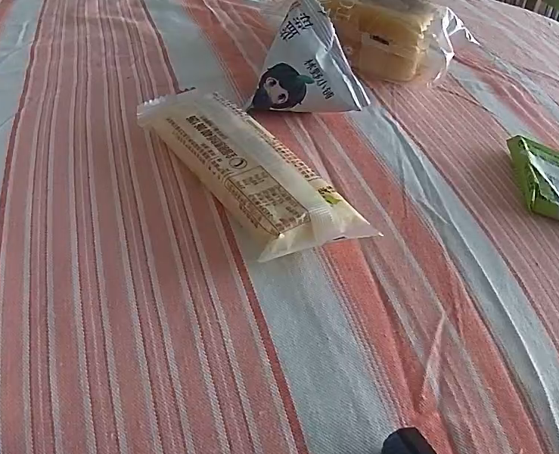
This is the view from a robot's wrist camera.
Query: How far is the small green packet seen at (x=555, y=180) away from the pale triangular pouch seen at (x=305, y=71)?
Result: I get 138 millimeters.
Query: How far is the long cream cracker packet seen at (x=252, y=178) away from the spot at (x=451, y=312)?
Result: I get 83 millimeters.
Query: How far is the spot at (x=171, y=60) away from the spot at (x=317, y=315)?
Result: I get 183 millimeters.
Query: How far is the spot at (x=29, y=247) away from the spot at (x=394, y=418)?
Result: I get 130 millimeters.
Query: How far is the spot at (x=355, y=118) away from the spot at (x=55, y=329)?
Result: I get 176 millimeters.
